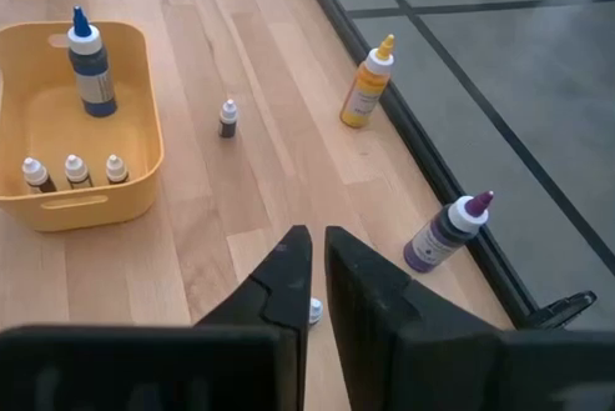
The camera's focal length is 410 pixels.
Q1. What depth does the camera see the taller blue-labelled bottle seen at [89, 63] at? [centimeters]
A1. Around 38.0 cm.

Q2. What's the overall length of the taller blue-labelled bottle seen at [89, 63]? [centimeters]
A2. It measures roughly 11.2 cm.

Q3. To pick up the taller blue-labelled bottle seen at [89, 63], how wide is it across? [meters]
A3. Looks like 0.034 m.

